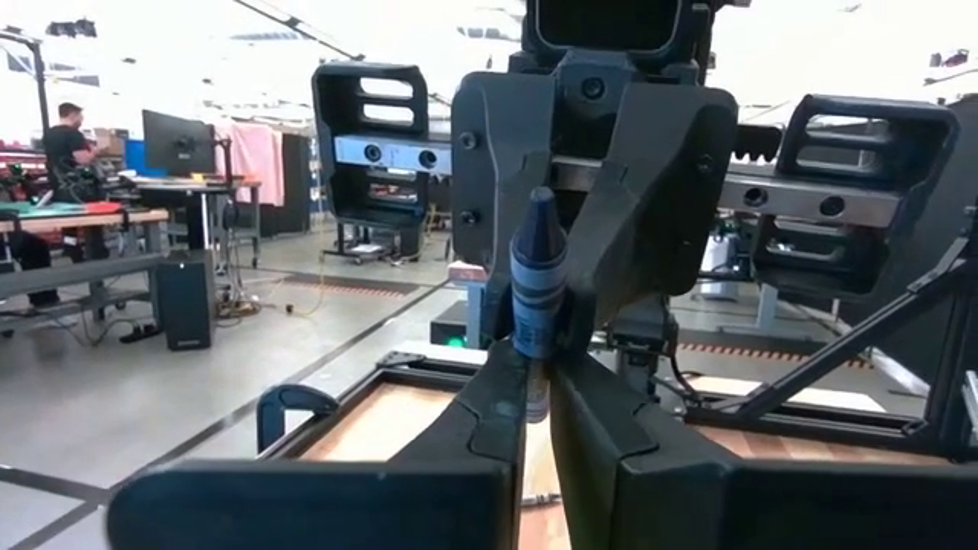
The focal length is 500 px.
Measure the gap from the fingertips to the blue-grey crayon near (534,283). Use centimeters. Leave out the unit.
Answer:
3.3
